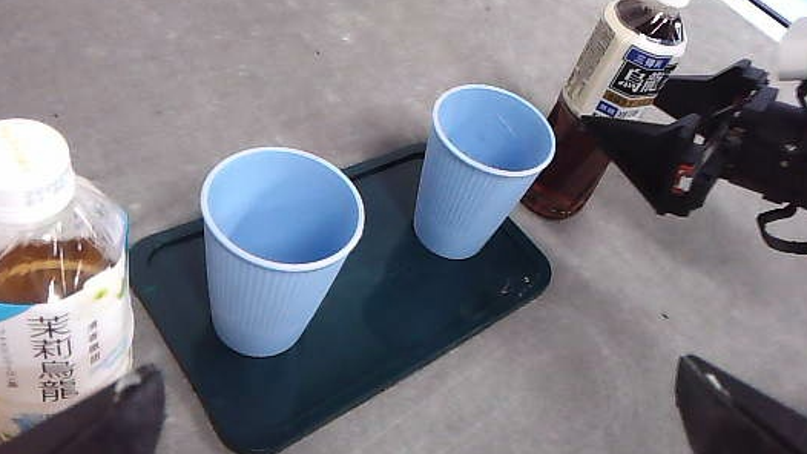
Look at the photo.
The approach-axis offset between the TCP and the bottle at [23, 256] is 4.0 inches.
The along-axis distance from the fingertips to the blue cup at [283, 212] works out to 10.9 inches.
The TCP must translate sideways to align with the bottle at [23, 256], by 5.1 inches left.
Relative to the end effector, the blue cup at [283, 212] falls on the left.
Measured sideways from the fingers, the position of the tray at [402, 304] is 0.6 inches left.
